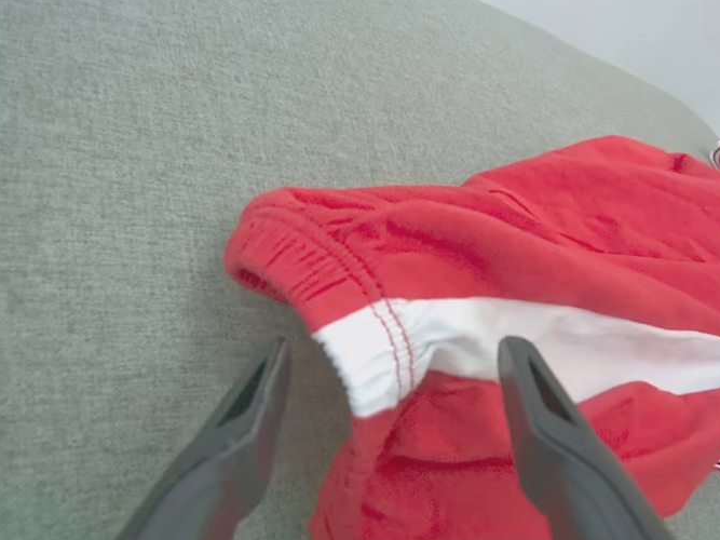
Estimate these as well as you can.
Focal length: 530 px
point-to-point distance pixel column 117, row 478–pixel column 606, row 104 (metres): 0.398
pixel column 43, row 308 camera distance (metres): 0.127
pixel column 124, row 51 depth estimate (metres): 0.180
